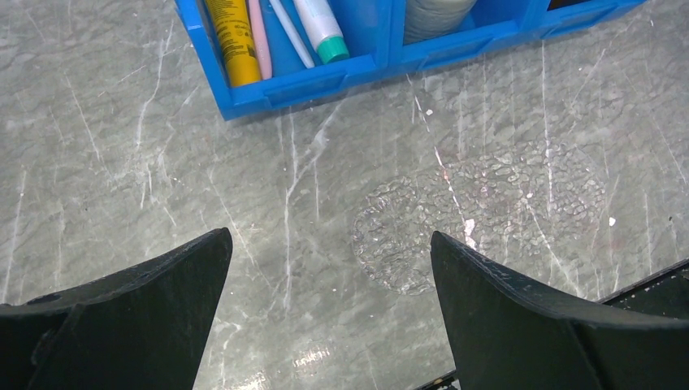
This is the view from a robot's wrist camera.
| gripper advance to level with the toothbrushes at [259, 41] | 25.1cm |
| fingertips → the tray at [487, 202] | 27.5cm |
| the blue bin at [326, 78] separation from fingertips | 19.5cm |
| the toothbrushes at [259, 41] left/right of gripper | Left |
